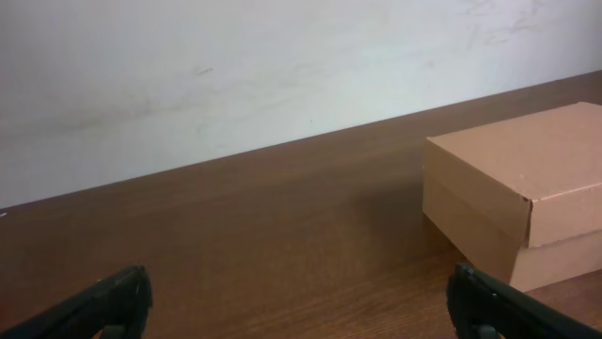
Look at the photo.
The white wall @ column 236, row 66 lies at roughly 0.556 metres from the camera.
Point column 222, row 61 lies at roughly 0.547 metres from the camera.
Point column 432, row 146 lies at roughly 0.321 metres from the camera.
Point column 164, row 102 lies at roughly 0.559 metres from the camera.
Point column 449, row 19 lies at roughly 0.594 metres from the camera.
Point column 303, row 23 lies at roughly 0.546 metres from the camera.
